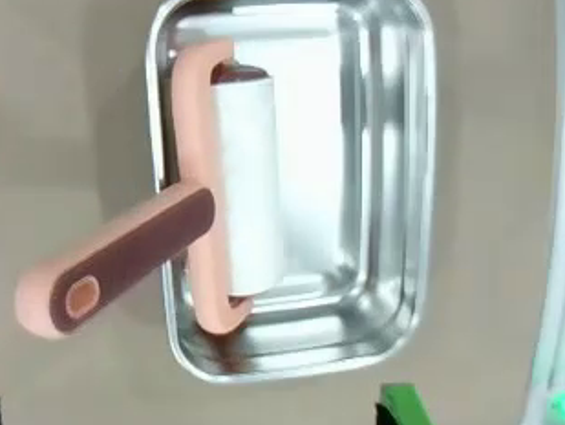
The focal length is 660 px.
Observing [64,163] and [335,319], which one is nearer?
[64,163]

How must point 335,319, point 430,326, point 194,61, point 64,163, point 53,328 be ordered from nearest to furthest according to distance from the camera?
point 53,328, point 194,61, point 64,163, point 335,319, point 430,326

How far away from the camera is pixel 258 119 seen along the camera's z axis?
0.294 m

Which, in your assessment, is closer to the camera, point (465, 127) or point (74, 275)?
point (74, 275)

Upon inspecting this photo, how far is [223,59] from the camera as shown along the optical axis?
28.4cm

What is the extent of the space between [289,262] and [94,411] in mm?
141

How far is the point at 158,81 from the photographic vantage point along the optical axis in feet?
0.876

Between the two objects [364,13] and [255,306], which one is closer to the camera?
[364,13]

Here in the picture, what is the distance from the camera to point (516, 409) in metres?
0.444

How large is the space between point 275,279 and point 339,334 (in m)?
0.056

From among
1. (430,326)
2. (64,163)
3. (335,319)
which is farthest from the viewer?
(430,326)

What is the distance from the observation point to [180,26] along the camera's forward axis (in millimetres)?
294

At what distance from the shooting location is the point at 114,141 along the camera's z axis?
0.322 meters

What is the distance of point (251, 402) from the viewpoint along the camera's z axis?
1.263 feet

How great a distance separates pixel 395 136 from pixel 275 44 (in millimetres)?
75

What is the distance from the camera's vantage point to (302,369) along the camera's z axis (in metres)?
0.320

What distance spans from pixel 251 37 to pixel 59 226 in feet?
0.448

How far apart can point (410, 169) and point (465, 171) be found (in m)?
0.072

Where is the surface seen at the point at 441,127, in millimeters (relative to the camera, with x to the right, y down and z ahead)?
(90, -47, 365)

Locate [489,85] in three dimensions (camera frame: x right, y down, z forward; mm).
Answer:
(120, -72, 366)

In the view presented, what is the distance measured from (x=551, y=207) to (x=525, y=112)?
6.6 centimetres

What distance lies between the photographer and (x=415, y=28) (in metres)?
0.287

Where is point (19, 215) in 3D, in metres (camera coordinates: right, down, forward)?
(-0.133, 0.001, 0.319)
